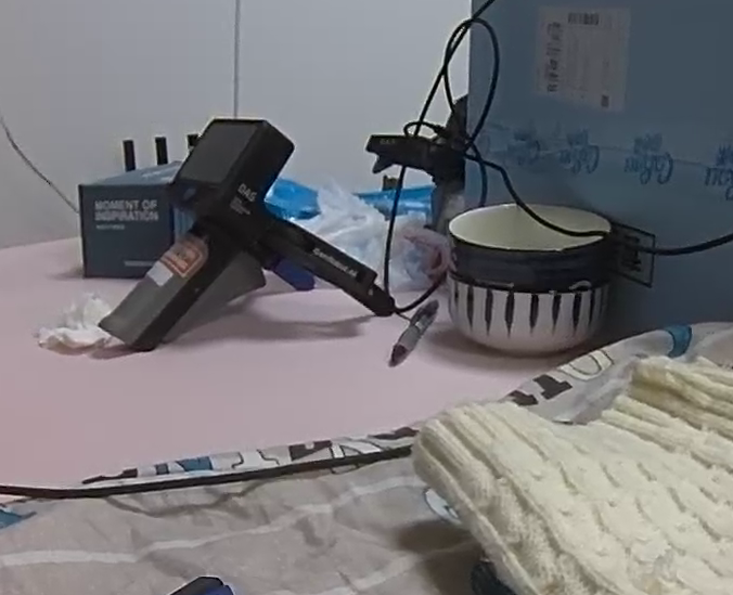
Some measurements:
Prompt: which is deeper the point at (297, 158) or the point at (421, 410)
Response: The point at (297, 158)

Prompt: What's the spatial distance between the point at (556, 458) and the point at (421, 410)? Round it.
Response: 0.2 meters

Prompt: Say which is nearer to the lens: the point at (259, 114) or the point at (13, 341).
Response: The point at (13, 341)

